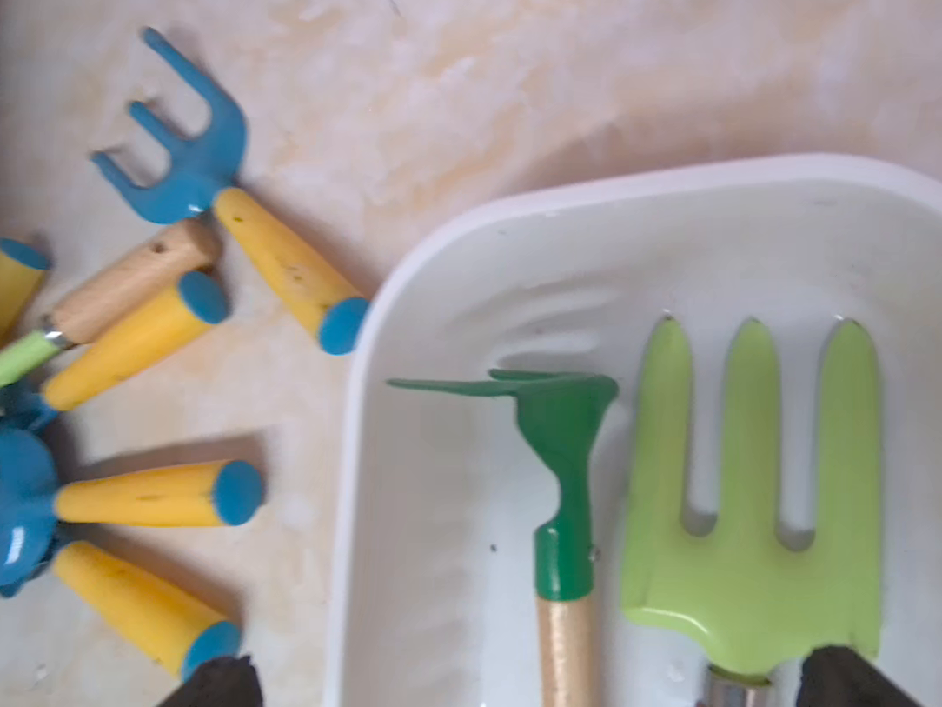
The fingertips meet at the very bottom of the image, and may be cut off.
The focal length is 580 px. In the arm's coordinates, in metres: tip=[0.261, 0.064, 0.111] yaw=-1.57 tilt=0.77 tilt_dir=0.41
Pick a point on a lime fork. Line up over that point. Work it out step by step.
Lime fork: at (759, 568)
Going straight down, the gripper lands at: (635, 613)
Gap right in the image ≈ 0.036 m
Gap up in the image ≈ 0.014 m
Image right, in the arm's axes = (cos(yaw), sin(yaw)) = (cos(-1.57), sin(-1.57)) = (0.001, -1.000)
Image up, in the arm's axes = (-sin(yaw), cos(yaw)) = (1.000, 0.001)
Move = gap right × image right + gap up × image up = 0.036 × (0.001, -1.000) + 0.014 × (1.000, 0.001) = (0.014, -0.036) m
New position = tip + move = (0.261, 0.064) + (0.014, -0.036) = (0.275, 0.028) m
Distance to move = √(0.014² + (-0.036)²) = 0.039 m
Lined up already (within 0.02 m)? 0.039 ≥ 0.02, so no
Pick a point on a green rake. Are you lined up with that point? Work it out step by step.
Green rake: at (565, 439)
Going straight down, the gripper lands at: (635, 613)
Gap right in the image ≈ -0.014 m
Gap up in the image ≈ 0.048 m
Image right, in the arm's axes = (cos(yaw), sin(yaw)) = (cos(-1.57), sin(-1.57)) = (0.001, -1.000)
Image up, in the arm's axes = (-sin(yaw), cos(yaw)) = (1.000, 0.001)
Move = gap right × image right + gap up × image up = -0.014 × (0.001, -1.000) + 0.048 × (1.000, 0.001) = (0.048, 0.014) m
New position = tip + move = (0.261, 0.064) + (0.048, 0.014) = (0.309, 0.078) m
Distance to move = √(0.048² + 0.014²) = 0.050 m
Lined up (within 0.02 m)? 0.050 ≥ 0.02, so no
